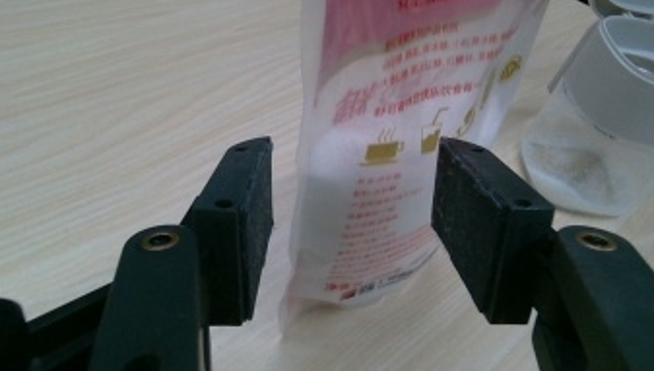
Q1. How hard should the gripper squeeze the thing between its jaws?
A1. Gently, since it's soft and could tear.

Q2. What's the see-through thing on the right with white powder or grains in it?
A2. A clear plastic container

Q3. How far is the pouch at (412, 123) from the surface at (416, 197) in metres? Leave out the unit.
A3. 0.030

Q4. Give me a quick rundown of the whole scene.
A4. A black two-finger gripper is positioned around a white and pink plastic pouch with red printing, standing on a light wood-grain surface. To the right is a clear container with some whitish contents and a grey-white upper part.

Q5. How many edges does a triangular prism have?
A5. 9

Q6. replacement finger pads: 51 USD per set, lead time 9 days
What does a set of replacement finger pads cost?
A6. 51 USD

